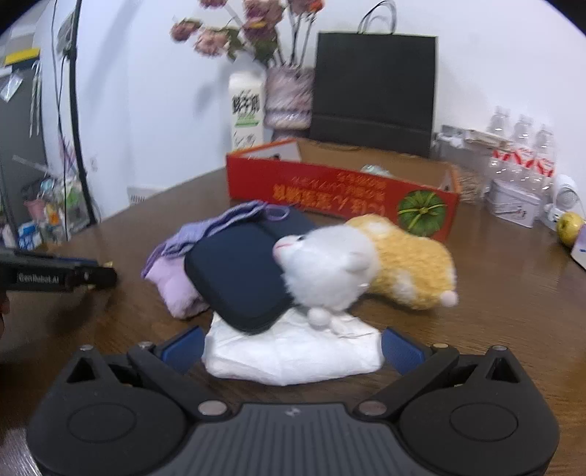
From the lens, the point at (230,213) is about 20.2 centimeters away.
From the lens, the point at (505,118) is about 38.9 centimeters away.
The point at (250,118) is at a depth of 53.3 centimeters.
